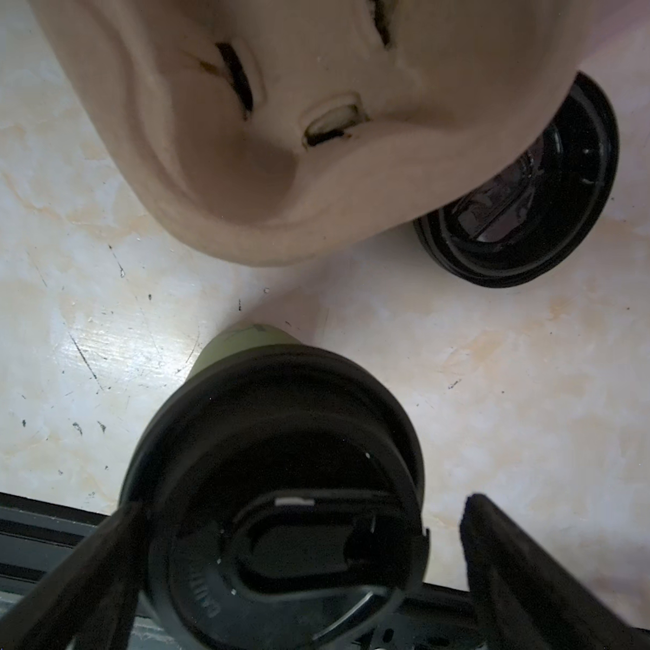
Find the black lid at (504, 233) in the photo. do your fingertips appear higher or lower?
lower

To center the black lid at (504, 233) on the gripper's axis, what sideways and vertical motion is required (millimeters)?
110 millimeters to the right, 33 millimeters up

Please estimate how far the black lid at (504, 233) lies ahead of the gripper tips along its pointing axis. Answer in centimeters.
12.8 centimeters

